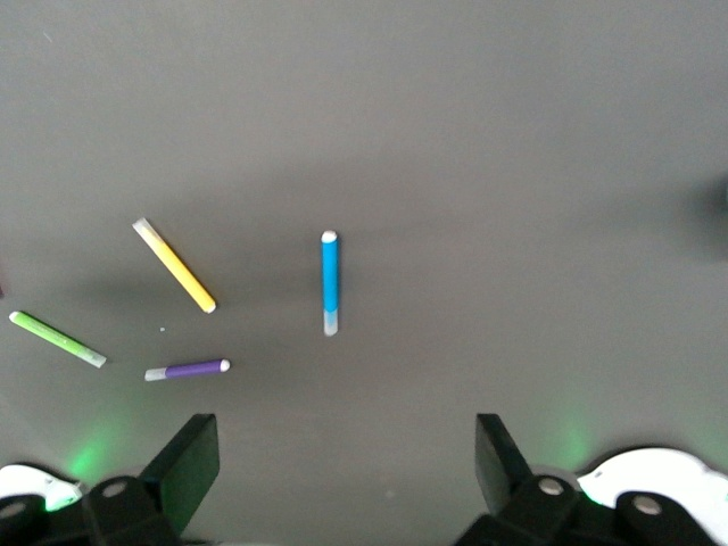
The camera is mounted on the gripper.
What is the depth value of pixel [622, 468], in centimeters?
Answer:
55.4
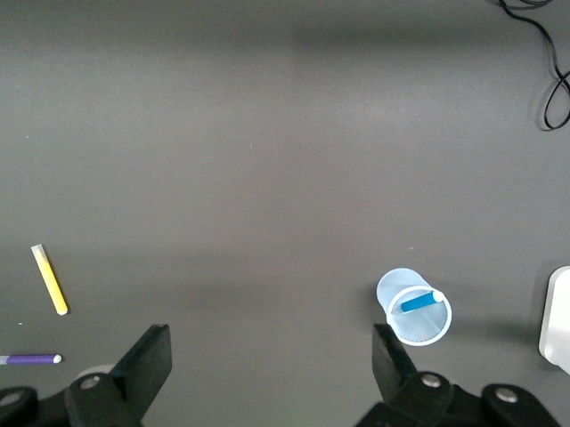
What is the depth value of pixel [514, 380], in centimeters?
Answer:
59.9
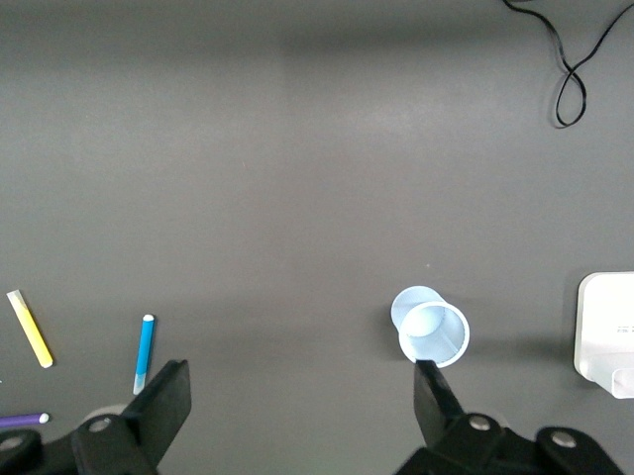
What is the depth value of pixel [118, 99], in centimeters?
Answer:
55.1
